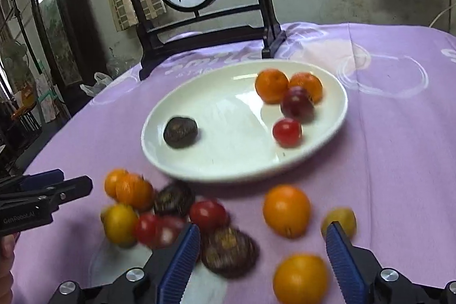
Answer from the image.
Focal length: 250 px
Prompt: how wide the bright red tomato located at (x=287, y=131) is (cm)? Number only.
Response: 2.9

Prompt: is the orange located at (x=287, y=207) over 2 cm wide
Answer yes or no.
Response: yes

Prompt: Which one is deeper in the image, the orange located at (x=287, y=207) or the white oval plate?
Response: white oval plate

